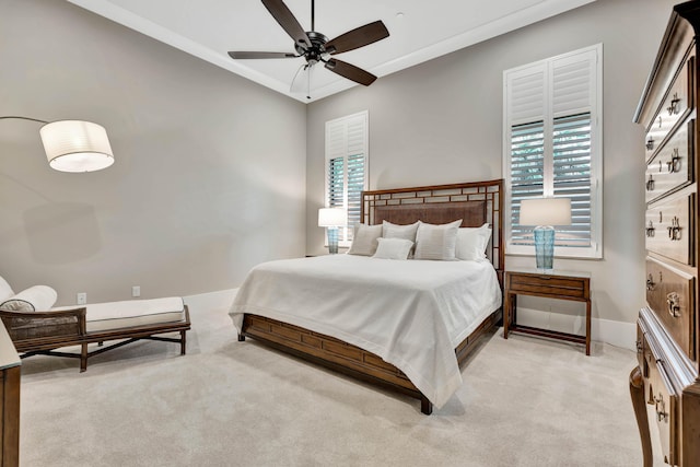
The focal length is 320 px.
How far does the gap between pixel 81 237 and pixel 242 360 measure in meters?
2.25

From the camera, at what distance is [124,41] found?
368cm

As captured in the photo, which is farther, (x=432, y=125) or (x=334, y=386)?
(x=432, y=125)

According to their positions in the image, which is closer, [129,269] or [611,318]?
[611,318]

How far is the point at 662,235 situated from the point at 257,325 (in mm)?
2966

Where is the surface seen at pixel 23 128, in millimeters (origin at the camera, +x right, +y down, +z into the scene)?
(-3124, -1005, 3070)

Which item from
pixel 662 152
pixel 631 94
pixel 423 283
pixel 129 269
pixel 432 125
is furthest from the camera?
pixel 432 125

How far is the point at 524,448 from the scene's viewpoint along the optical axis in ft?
5.45

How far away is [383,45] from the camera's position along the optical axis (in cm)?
421

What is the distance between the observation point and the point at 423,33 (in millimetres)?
3947

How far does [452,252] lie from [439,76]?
2.51m

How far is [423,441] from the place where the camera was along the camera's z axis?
1729mm

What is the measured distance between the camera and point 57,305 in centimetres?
323

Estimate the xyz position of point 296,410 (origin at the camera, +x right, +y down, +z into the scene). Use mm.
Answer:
(-335, 1118, 2025)

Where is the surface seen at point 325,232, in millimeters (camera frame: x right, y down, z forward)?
(-435, -19, 5668)

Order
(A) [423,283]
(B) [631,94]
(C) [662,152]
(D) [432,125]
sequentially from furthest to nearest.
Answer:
(D) [432,125]
(B) [631,94]
(A) [423,283]
(C) [662,152]

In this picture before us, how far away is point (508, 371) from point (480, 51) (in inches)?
145

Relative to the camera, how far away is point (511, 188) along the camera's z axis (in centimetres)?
373

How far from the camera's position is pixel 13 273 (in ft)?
9.91

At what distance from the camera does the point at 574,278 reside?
2.89m

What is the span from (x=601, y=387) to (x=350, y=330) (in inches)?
72.1

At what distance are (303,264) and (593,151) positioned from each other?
3.11m
